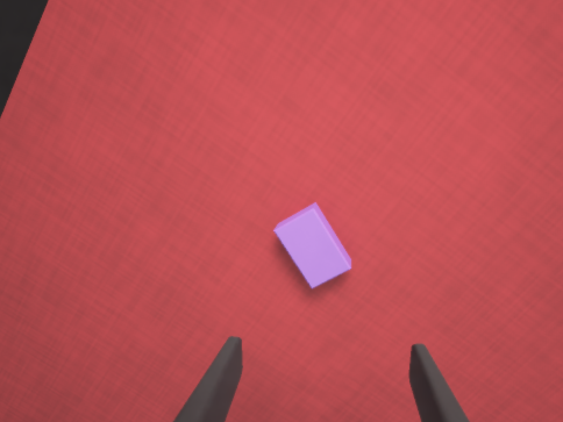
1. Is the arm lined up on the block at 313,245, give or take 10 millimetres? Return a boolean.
False
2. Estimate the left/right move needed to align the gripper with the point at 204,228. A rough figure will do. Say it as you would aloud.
Sixty-eight millimetres left.
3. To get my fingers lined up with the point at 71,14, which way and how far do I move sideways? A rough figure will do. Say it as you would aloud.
One hundred twenty-four millimetres left.
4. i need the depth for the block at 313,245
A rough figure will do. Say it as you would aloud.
One hundred fifty-four millimetres.
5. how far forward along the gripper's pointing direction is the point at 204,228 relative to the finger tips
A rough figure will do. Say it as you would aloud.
Sixty-five millimetres.
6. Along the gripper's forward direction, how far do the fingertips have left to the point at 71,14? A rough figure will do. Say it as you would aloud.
Sixty-five millimetres.
